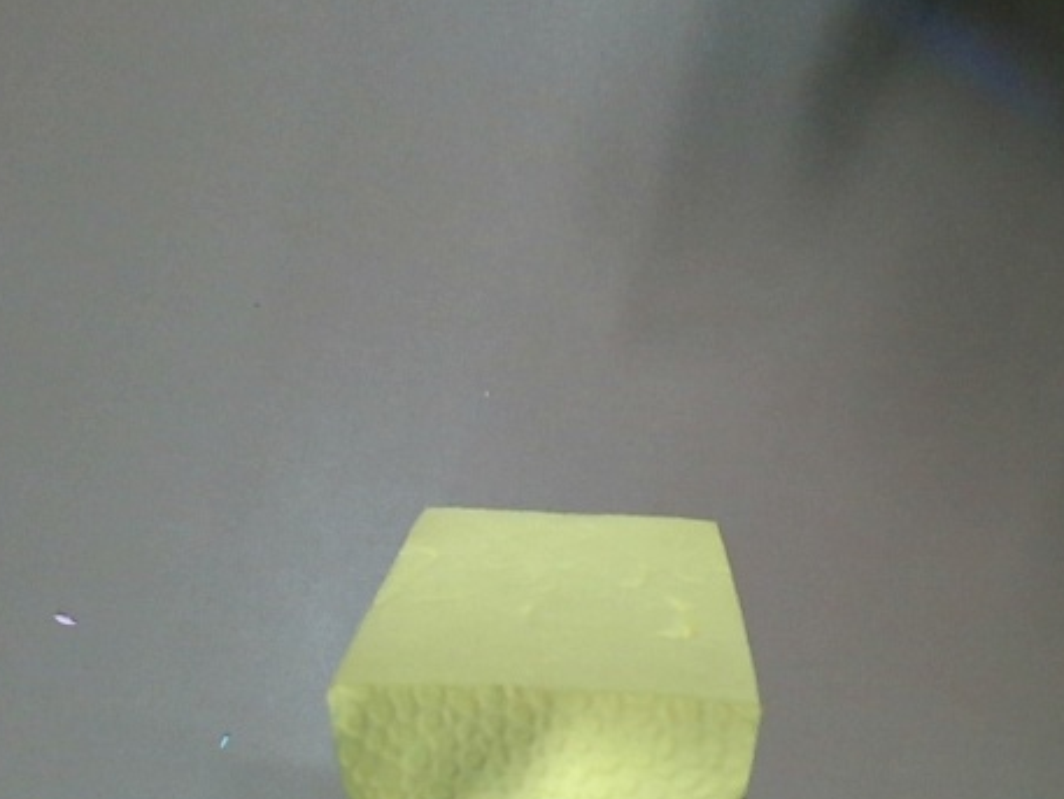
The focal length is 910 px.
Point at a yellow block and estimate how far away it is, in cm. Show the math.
Position in the image: (545, 709)
Endpoints: (338, 750), (747, 769)
Span in pixels = sqrt((747 - 338)^2 + (769 - 750)^2) = 409 px
Physical span: about 5.9 cm
Depth = focal length * physical span / span in pixels = 910 * 5.9 / 409 = 13.1 cm
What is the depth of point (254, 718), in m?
0.43
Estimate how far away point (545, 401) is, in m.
0.39
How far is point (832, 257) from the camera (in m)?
0.37
